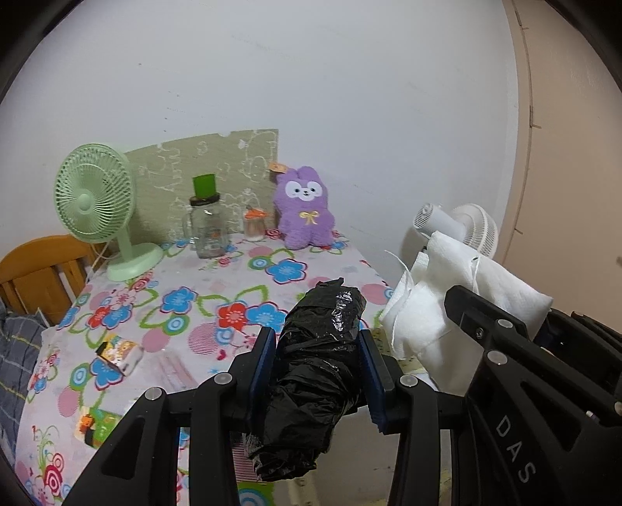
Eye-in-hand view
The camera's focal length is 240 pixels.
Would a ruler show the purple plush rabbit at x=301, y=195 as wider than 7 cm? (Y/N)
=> Y
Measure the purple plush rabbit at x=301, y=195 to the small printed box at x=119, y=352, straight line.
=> about 48.8 cm
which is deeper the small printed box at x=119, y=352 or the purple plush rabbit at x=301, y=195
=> the purple plush rabbit
